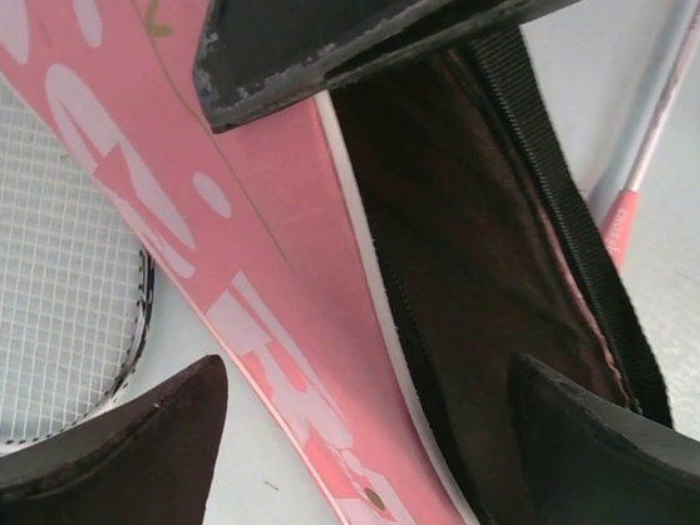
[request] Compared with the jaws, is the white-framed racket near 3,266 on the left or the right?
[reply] Going by the photo, left.
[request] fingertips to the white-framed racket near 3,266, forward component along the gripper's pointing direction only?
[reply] It's 149 mm.
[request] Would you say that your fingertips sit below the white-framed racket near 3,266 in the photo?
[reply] Yes.
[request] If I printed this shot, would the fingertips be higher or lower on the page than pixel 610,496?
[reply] In the shot, the fingertips appear higher than pixel 610,496.
